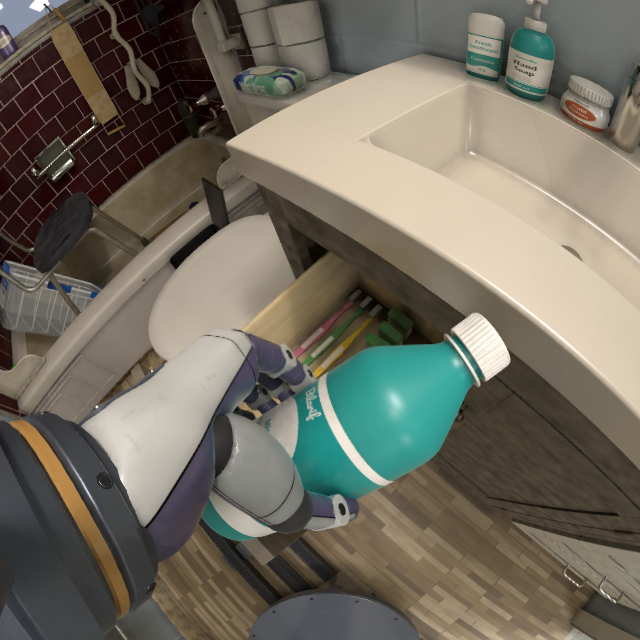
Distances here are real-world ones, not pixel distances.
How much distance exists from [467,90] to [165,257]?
1049mm

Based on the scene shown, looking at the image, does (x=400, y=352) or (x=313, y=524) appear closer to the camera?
(x=313, y=524)

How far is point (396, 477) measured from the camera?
149mm

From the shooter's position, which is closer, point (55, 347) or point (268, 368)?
point (268, 368)

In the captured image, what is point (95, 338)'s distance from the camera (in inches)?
38.73

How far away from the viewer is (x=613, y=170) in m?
0.24

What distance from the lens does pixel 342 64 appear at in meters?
0.56

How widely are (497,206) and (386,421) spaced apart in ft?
0.61

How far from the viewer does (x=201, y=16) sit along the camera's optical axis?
22.50 inches

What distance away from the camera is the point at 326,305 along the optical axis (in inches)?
21.77

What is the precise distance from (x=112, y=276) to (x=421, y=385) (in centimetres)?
179.6

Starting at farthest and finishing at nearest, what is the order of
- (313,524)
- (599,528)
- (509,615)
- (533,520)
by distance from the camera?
(509,615) → (533,520) → (599,528) → (313,524)

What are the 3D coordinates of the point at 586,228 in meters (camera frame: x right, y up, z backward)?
(0.373, 0.128, -0.309)

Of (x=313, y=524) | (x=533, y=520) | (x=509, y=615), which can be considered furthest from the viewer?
(x=509, y=615)

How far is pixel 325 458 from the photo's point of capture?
0.14 metres

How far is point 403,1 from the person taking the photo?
0.33 meters

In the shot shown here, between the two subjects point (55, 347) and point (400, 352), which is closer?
point (400, 352)

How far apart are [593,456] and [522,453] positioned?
0.493 ft

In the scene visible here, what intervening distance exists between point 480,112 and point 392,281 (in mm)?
320

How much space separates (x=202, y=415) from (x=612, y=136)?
20.60 inches

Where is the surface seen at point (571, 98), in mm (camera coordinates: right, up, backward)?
(328, 289, -235)

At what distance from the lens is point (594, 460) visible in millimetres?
198

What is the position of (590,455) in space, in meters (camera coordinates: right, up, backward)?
(0.263, -0.132, -0.200)
